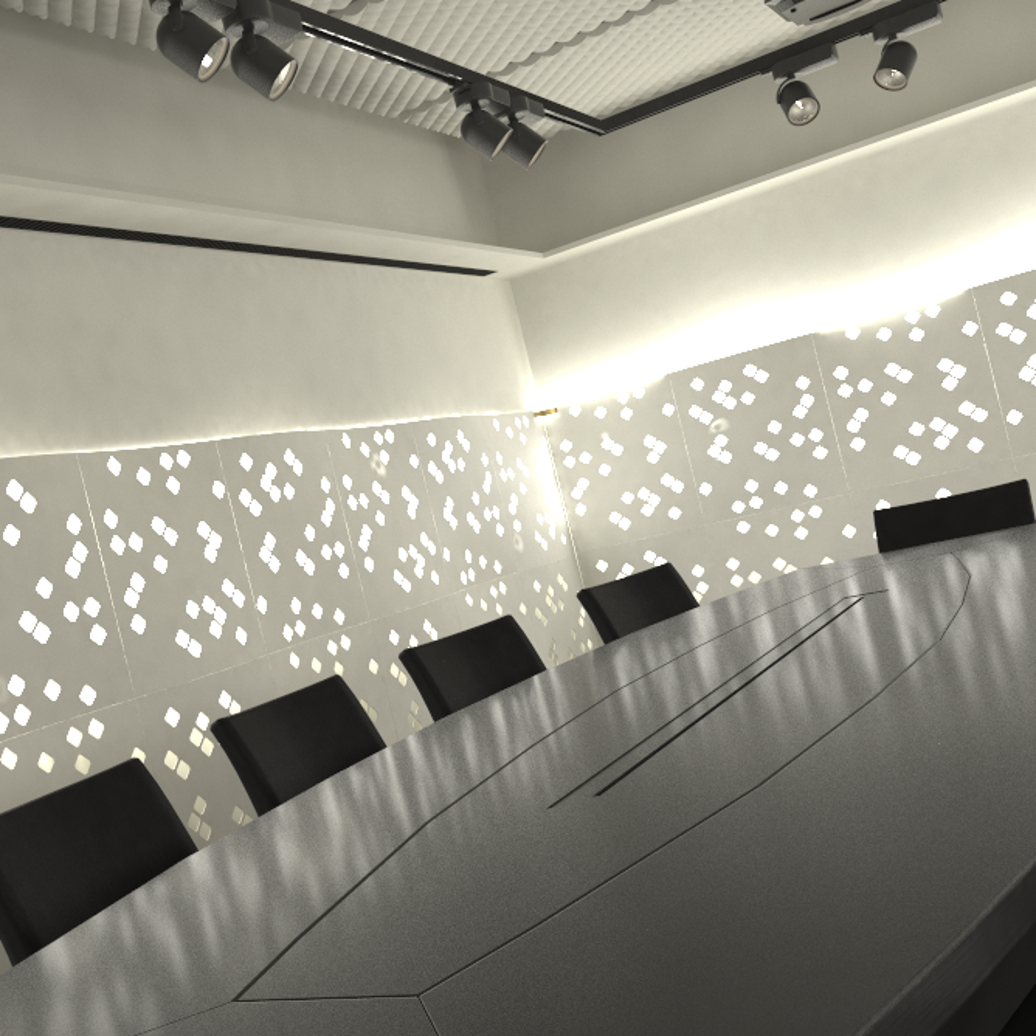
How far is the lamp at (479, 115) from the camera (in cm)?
350.1
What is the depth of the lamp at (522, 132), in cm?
369.0
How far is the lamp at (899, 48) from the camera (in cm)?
376.7
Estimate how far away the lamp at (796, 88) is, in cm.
391.1
